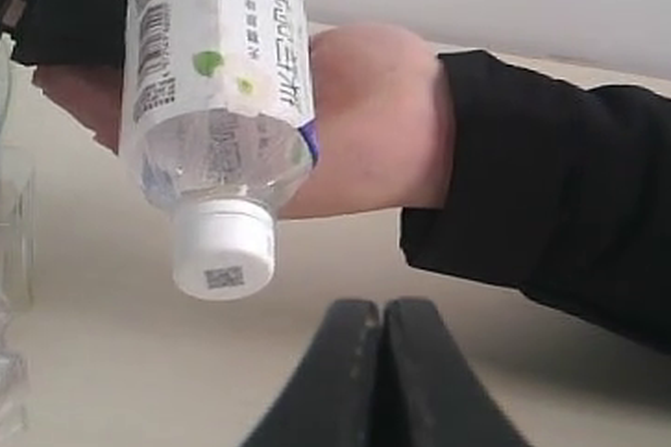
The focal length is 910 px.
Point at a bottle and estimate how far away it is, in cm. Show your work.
Pixel: (217, 128)
Opposite edges: (125, 96), (311, 106)
Span in pixels = √((311 - 125)² + (106 - 96)²) = 186 px
True span ≈ 5.4 cm
Distance = focal length × true span / span in pixels = 910 × 5.4 / 186 = 26.4 cm
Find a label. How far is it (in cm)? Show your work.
Pixel: (217, 8)
Opposite edges: (130, 24), (307, 34)
Span in pixels = √((307 - 130)² + (34 - 24)²) = 177 px
True span ≈ 5.5 cm
Distance = focal length × true span / span in pixels = 910 × 5.5 / 177 = 28.3 cm
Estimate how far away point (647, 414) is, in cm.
38.3
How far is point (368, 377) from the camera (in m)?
0.09
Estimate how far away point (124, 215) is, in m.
0.44
